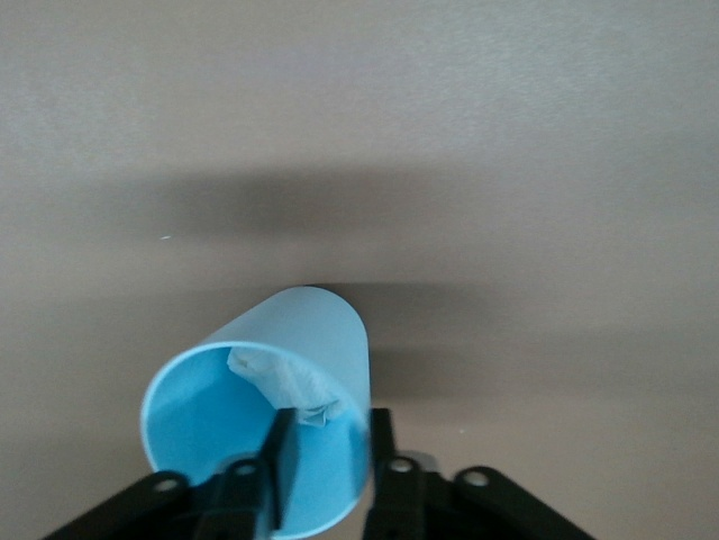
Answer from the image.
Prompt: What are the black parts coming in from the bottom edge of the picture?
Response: They are the fingers of a gripper.

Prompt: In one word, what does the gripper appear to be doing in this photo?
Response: Grasping

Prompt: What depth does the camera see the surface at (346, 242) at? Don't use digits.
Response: eight inches

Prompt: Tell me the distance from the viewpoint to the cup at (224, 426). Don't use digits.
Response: seven inches

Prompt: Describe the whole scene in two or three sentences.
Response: A black two-fingered gripper reaches in from the bottom edge and straddles the wall of a light blue cup, which has a crumpled whitish piece of material inside. The background is a plain greyish-beige surface with soft, dark shadows across it.

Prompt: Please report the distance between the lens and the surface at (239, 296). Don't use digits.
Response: nine inches

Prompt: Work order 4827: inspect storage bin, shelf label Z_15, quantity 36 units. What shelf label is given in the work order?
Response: The shelf label is Z_15.

